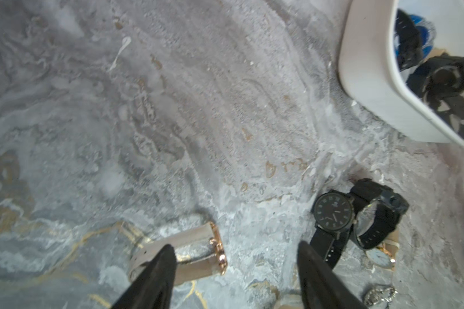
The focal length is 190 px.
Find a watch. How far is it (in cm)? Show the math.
Location: (384, 202)
Edge pixels: (353, 241), (387, 186)
Span in pixels = sqrt((387 - 353)**2 + (241 - 186)**2) = 65 px
Physical span ~ 7.0 cm
Distance = focal length * physical span / span in pixels = 190 * 7.0 / 65 = 20.5 cm
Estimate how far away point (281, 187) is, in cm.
20.2
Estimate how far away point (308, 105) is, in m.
0.217
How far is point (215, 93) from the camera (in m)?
0.170
